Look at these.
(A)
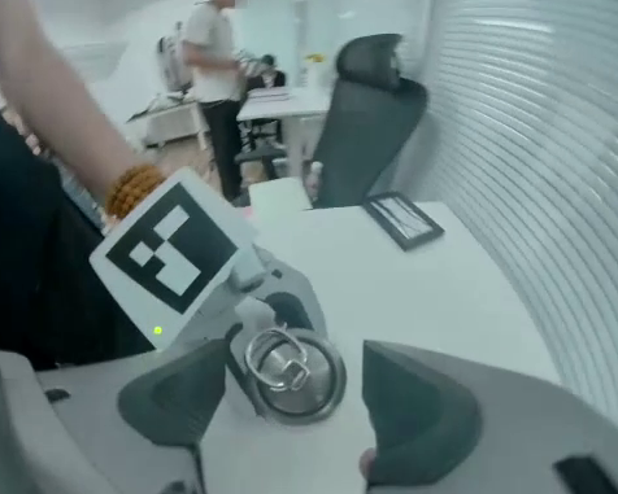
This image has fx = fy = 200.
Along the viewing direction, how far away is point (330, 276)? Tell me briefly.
Depth: 300 mm.
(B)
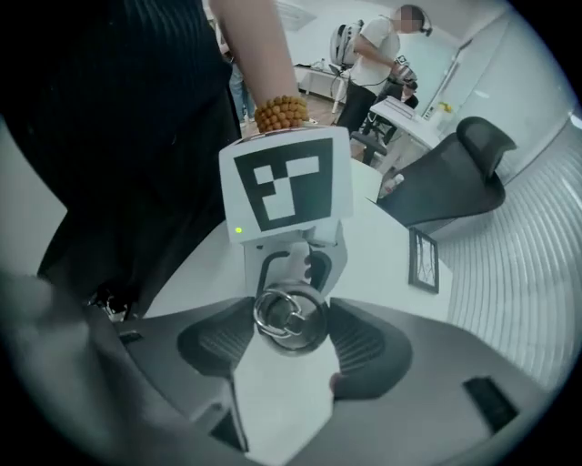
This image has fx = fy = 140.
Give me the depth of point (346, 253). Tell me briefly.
It's roughly 155 mm from the lens.
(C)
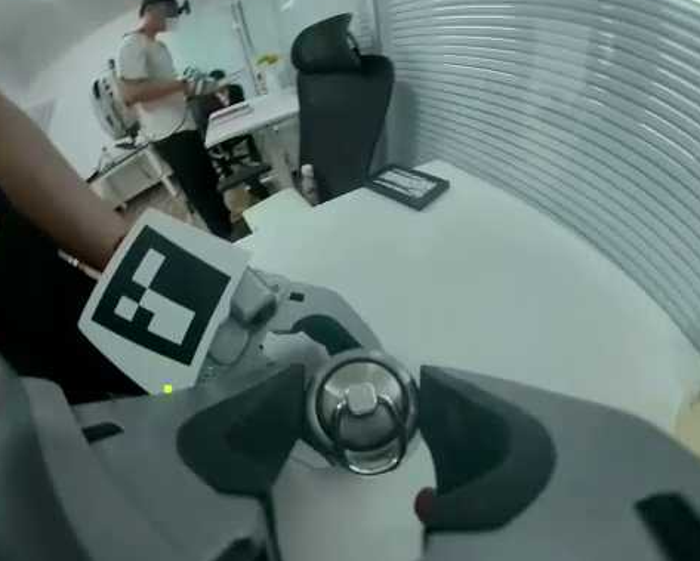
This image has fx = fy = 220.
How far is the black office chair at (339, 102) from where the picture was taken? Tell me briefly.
It's about 563 mm away.
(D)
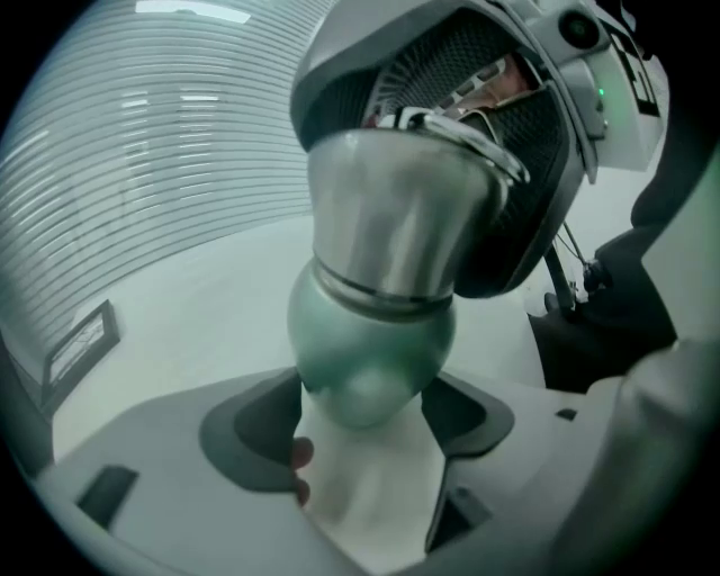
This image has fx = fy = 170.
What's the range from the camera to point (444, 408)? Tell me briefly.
Point (444, 408) sits about 61 mm away.
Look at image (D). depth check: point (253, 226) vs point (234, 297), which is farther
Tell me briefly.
It would be point (253, 226).
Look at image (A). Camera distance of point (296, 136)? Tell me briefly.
1020 mm from the camera.
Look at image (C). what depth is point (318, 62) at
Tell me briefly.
It's about 504 mm away.
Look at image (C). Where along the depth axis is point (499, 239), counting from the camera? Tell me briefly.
Its depth is about 316 mm.
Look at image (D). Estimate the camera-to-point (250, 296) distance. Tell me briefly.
That's 185 mm.
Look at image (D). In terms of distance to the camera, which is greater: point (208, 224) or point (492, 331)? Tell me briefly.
Point (208, 224) is more distant.
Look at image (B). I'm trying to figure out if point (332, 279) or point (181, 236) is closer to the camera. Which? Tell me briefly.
It's point (332, 279).
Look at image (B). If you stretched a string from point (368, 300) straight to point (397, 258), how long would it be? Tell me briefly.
They're about 125 mm apart.
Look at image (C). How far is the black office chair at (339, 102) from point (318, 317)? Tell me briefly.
They're about 691 mm apart.
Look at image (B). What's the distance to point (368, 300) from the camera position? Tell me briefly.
Roughly 226 mm from the viewpoint.
